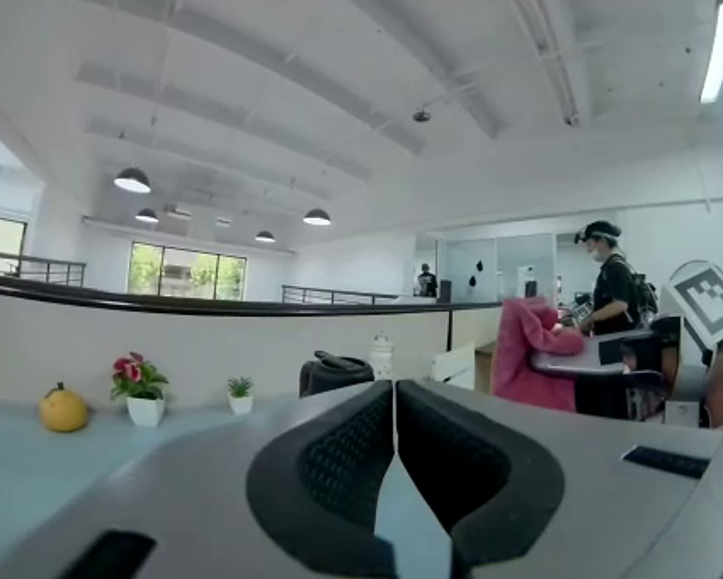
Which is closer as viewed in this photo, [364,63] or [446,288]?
[364,63]

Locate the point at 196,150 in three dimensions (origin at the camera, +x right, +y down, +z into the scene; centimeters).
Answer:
(-308.0, -241.3, 389.8)

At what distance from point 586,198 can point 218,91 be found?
5.167 m

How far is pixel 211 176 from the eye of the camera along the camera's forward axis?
4.669 meters

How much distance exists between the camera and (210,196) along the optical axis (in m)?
5.090

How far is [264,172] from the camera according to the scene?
4.728 m

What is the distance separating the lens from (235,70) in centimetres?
242.7

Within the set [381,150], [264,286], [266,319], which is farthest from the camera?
[264,286]

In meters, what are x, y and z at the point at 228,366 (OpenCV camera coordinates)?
(-0.338, 0.202, 0.627)

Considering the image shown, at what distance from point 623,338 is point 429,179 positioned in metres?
4.503

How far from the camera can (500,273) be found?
15.610ft

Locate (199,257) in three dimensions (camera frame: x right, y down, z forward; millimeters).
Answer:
(-3386, -577, 4960)

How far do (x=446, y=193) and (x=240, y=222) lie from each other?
449.0 centimetres

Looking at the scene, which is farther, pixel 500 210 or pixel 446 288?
pixel 446 288

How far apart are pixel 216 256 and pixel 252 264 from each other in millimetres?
812

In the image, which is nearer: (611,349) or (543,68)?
(611,349)

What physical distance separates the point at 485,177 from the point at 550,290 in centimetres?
254.5

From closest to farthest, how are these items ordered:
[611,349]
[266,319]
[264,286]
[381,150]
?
[611,349]
[266,319]
[381,150]
[264,286]

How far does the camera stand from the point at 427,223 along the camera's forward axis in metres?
4.062

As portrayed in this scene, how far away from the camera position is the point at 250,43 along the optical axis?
2069 millimetres

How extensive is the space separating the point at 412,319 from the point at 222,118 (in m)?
4.169

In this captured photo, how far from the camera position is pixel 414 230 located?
4400mm

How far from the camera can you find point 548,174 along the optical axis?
2.689 m
